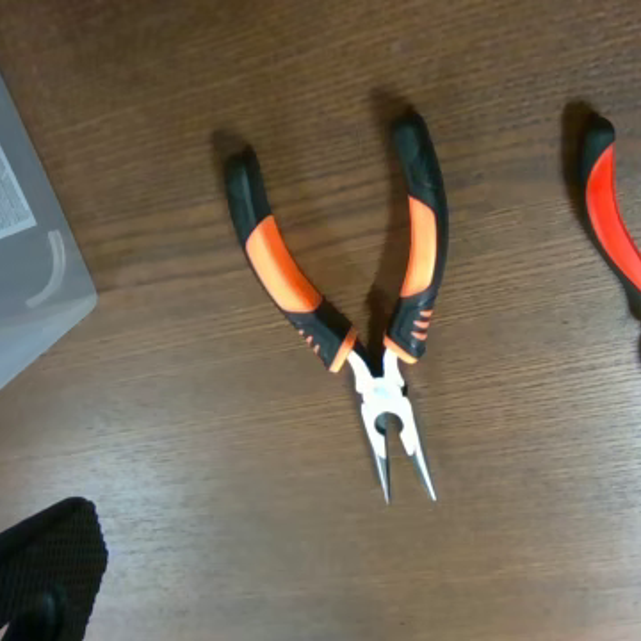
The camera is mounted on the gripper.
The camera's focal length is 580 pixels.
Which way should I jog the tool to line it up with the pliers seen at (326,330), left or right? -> left
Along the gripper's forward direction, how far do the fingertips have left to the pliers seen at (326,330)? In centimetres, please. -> 13.0 cm
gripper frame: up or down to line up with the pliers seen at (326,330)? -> down
